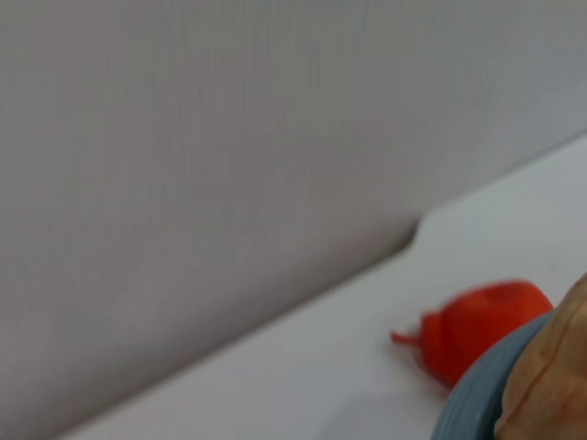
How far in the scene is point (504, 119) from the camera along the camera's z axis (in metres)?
0.462

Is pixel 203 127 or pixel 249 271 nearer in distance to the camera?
pixel 203 127

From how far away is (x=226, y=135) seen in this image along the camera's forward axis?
29.9 cm

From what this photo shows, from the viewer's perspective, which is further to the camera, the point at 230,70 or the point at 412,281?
the point at 412,281

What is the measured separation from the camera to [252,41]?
10.78 inches

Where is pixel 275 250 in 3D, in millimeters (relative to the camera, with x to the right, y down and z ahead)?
(-8, 19, 381)

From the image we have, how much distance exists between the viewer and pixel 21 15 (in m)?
0.209

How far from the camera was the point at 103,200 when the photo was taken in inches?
10.94

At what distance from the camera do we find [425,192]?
1.488 feet

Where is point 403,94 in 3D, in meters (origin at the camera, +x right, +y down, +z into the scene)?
(0.075, -0.083, 0.366)

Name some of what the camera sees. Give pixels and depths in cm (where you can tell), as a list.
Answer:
- bread (552, 379)
- toy (477, 328): 32.5 cm

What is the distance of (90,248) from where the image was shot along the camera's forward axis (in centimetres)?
29.0

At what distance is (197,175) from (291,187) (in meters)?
0.072

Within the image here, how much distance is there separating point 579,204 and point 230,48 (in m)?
0.371

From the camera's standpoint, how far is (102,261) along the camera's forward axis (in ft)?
0.984

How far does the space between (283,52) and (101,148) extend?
10.4 centimetres

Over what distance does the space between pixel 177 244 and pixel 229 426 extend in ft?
0.366

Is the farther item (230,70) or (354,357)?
(354,357)
